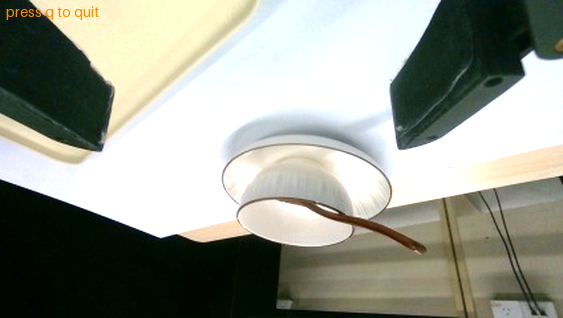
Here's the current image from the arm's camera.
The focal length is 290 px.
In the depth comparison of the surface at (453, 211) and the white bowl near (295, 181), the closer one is the white bowl near (295, 181).
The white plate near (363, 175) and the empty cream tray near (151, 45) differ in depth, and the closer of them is the empty cream tray.
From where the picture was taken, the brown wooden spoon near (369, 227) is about 21.3 centimeters away.
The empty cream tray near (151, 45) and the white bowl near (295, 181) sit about 15.3 centimeters from each other.
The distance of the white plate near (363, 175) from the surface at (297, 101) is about 11.8 centimeters.
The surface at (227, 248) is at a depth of 163.4 centimeters.
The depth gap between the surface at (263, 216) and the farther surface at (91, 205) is 22.1 centimeters.
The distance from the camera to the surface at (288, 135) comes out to 25.5 centimeters.
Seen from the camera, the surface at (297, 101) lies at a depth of 24.6 centimeters.
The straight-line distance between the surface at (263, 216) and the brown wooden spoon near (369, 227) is 13.8 centimeters.
